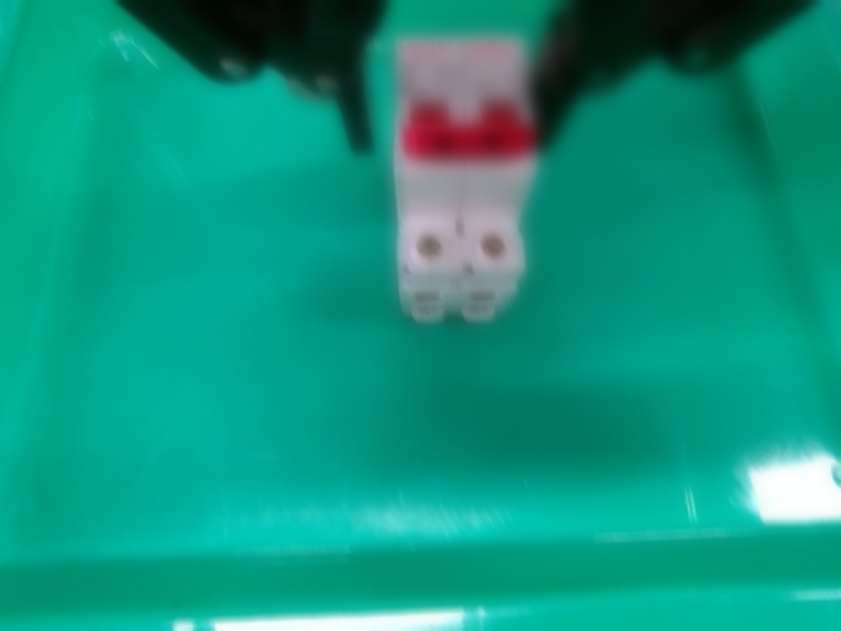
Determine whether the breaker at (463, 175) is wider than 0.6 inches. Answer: Yes.
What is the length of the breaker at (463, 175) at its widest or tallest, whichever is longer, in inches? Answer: 3.4
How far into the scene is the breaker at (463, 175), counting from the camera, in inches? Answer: 5.2
